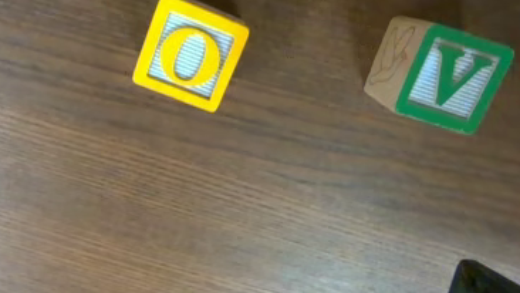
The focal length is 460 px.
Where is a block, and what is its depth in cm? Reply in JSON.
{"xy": [439, 67], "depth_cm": 14.7}
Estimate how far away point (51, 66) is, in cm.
18.3
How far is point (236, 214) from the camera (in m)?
0.201
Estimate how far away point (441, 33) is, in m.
0.144
